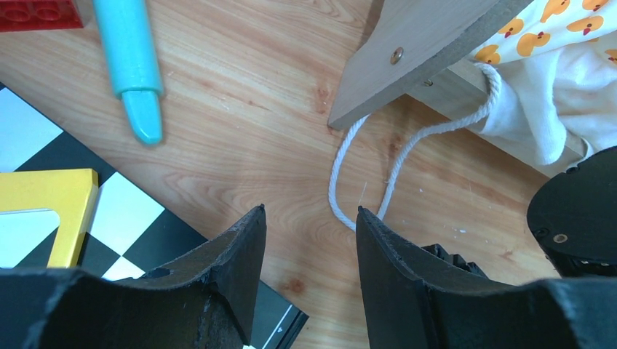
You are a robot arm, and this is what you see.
**Question:** If the gripper moves 10 inches in the direction it points, is it still short of the red block at (33, 14), or not? (yes/no)
**Answer:** No.

**Question:** In this wrist-cam shot, is the red block at (33, 14) right of the fingers? (yes/no)
**Answer:** No.

